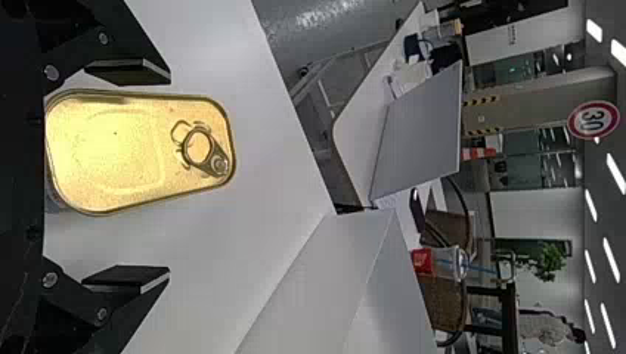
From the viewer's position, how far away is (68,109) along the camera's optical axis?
132 millimetres

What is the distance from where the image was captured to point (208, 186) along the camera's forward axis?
0.626 feet

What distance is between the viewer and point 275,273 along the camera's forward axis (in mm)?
308

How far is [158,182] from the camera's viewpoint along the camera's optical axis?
164mm

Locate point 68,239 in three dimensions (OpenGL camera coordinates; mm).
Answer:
(-131, -34, -169)

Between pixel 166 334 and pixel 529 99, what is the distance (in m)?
8.21

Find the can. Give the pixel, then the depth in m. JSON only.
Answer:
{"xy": [139, 151], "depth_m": 0.157}

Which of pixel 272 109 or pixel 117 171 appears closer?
pixel 117 171

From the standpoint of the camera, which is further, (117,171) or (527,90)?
(527,90)

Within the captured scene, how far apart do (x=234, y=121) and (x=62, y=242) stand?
154 mm

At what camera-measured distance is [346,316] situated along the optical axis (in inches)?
9.59

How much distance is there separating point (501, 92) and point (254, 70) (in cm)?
808.8

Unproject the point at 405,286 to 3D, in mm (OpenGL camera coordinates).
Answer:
(117, -142, -406)

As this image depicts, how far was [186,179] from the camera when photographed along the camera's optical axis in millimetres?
179

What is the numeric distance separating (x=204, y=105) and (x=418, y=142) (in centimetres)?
64.4

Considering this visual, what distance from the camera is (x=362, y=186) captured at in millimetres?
773

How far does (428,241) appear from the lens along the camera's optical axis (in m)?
1.54

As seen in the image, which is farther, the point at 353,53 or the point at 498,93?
the point at 498,93
